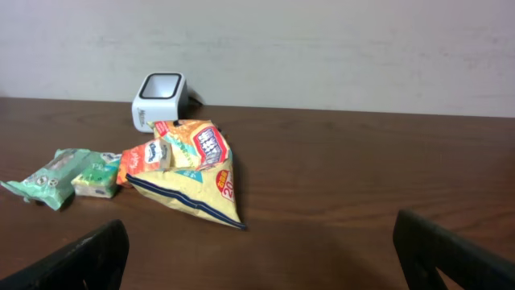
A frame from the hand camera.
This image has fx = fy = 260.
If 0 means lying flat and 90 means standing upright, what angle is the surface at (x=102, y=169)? 6°
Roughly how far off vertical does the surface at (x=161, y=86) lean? 62°
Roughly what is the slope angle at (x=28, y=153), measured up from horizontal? 0°
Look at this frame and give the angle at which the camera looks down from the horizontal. 32°
